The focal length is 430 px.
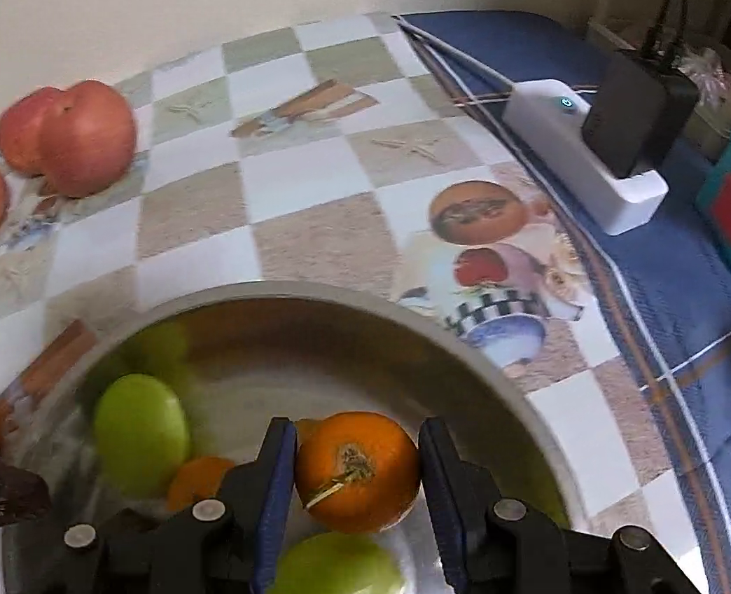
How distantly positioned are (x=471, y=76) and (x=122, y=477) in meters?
0.348

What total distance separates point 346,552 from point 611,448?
4.88 inches

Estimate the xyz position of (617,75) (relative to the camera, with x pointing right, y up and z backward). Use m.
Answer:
(0.131, 0.117, -0.174)

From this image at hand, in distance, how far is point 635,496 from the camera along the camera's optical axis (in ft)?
0.485

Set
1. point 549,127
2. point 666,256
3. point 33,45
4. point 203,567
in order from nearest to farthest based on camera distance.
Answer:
point 203,567 → point 666,256 → point 549,127 → point 33,45

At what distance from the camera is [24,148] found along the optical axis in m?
0.247

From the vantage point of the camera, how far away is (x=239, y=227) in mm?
217

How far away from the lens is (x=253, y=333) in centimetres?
17.5

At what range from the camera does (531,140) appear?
10.03 inches

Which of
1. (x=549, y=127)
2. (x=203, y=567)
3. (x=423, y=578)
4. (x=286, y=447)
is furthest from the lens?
(x=549, y=127)

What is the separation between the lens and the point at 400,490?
4.19 inches

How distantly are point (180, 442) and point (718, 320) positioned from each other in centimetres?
28.1

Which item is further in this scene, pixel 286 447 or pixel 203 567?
pixel 286 447

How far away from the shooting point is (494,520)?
7.3 cm

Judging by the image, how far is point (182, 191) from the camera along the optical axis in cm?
24.0

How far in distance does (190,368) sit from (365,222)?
0.360ft

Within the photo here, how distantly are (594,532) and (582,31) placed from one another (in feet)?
1.788

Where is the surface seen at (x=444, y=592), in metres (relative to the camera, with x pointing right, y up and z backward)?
(0.032, -0.114, -0.137)

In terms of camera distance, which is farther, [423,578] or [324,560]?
[423,578]

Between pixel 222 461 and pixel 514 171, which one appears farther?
pixel 514 171

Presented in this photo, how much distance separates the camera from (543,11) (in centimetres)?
39.4

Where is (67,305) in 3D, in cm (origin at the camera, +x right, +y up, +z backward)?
(-16.8, -0.3, -20.1)

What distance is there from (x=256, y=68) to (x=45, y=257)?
0.220 m
